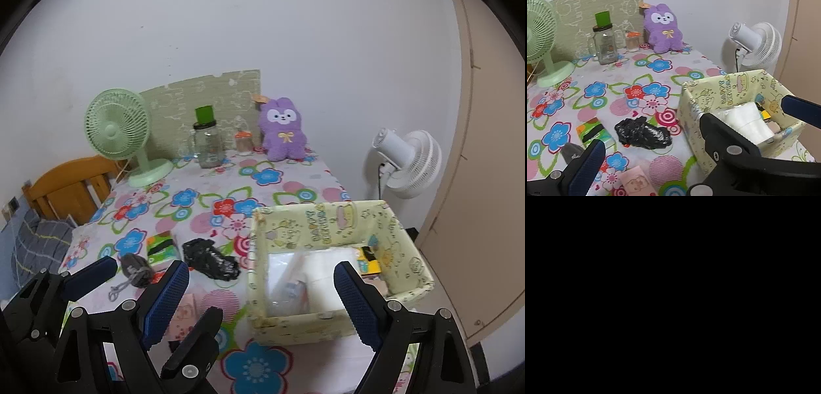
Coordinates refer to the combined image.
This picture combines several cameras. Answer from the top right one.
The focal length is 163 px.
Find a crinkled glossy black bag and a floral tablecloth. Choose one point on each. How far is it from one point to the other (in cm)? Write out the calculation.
Crinkled glossy black bag: pixel (643, 134), depth: about 27.6 cm
Floral tablecloth: pixel (602, 96), depth: about 40.9 cm
Difference across the image: about 14.6 cm
Depth difference = 40.9 - 27.6 = 13.3 cm
Total distance = sqrt(difference across the image^2 + depth difference^2) = sqrt(14.6^2 + 13.3^2) = 19.7 cm
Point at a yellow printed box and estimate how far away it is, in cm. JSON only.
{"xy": [721, 93], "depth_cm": 29.8}
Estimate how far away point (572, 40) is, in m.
0.576
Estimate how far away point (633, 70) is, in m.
0.509
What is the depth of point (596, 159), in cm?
9.5
